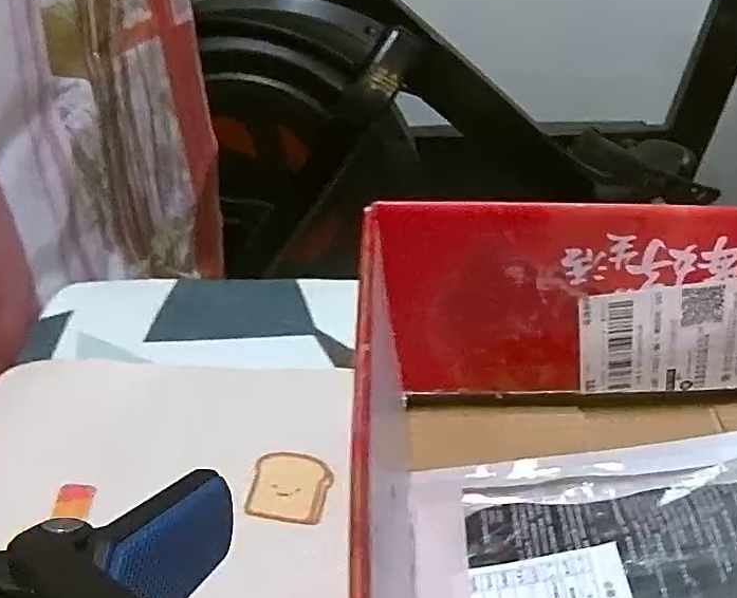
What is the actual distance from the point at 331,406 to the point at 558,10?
894mm

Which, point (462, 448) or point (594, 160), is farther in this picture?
point (594, 160)

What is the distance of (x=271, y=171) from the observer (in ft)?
3.223

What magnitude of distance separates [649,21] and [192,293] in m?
0.899

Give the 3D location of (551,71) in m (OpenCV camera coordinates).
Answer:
(0.278, -0.355, 1.173)

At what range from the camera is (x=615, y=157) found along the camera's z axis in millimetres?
759

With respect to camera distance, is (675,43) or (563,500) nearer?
(563,500)

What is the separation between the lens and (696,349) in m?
0.395

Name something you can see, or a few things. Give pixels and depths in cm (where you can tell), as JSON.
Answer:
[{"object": "red box", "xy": [383, 425]}, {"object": "plastic packet", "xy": [668, 546], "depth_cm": 30.7}]

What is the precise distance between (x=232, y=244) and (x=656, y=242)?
741mm

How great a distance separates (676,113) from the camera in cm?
92.0

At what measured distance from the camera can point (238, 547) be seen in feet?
1.189

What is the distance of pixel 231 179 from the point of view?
0.989m

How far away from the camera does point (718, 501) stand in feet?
1.064

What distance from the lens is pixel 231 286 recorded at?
0.542m

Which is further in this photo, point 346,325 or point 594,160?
point 594,160

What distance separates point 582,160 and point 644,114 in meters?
0.490

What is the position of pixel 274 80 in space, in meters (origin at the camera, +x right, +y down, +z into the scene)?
(-0.115, -0.256, 0.910)
